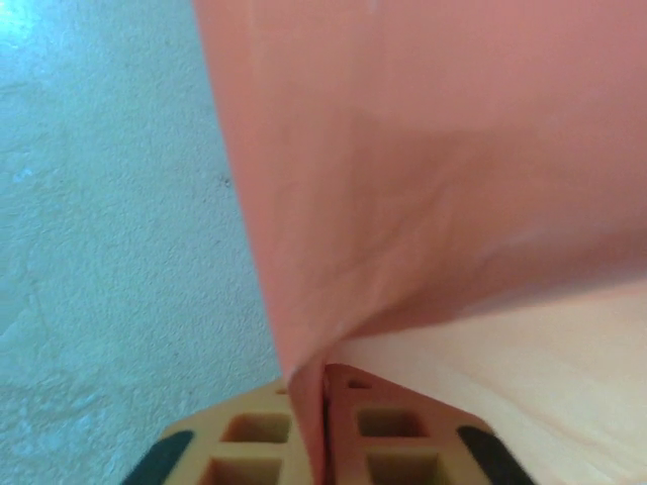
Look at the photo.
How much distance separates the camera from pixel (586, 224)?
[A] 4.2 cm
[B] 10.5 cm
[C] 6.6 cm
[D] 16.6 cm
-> B
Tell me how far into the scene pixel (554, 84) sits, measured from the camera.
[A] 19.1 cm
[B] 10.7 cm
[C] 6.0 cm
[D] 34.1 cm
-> B
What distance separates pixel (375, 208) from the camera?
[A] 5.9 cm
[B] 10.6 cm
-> B
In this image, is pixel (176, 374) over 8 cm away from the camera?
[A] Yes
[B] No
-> A
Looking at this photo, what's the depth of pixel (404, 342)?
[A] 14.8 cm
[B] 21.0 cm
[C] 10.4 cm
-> C
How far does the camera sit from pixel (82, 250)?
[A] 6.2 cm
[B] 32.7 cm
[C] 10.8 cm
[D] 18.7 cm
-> C
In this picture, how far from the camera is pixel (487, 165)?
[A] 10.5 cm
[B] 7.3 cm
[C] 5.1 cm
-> A
